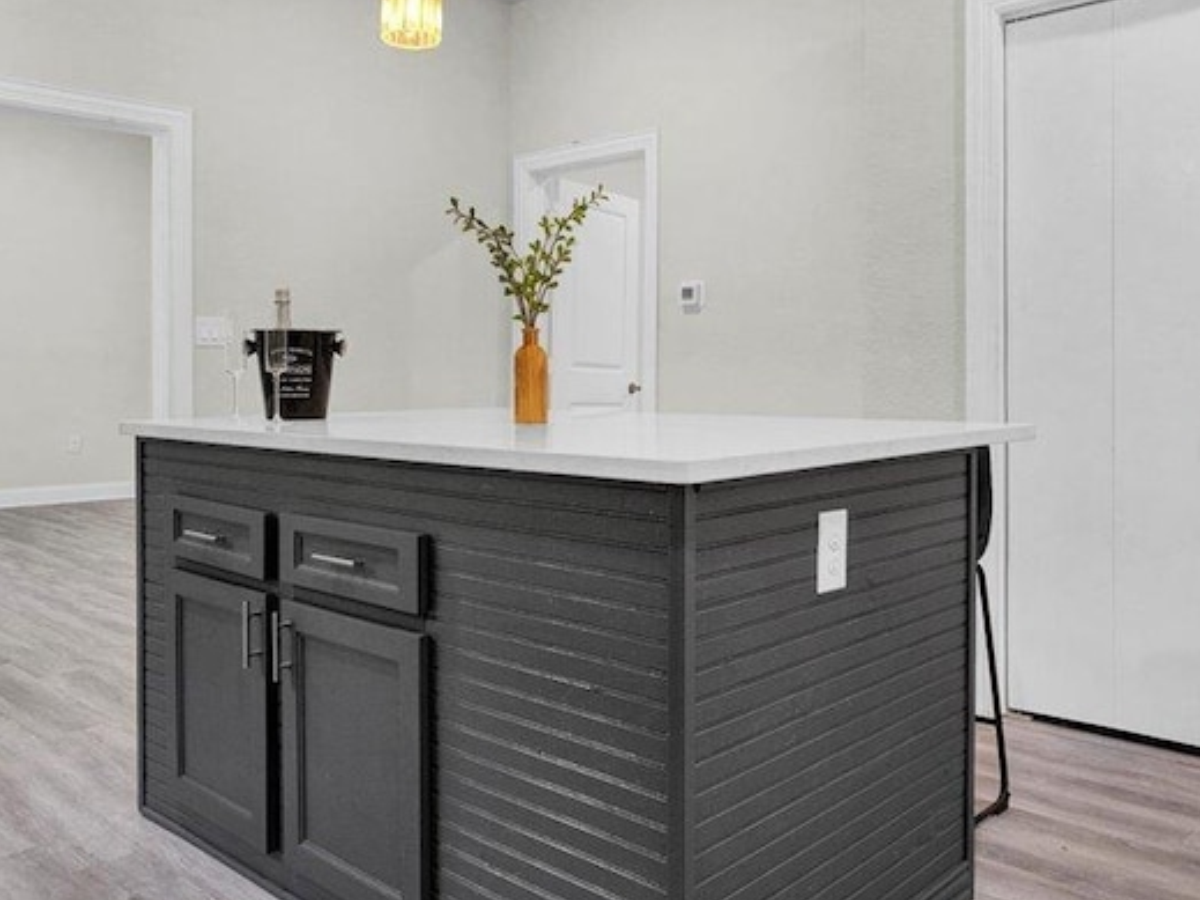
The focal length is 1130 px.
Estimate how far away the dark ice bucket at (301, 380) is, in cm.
254.3
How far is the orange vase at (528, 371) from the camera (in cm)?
232.8
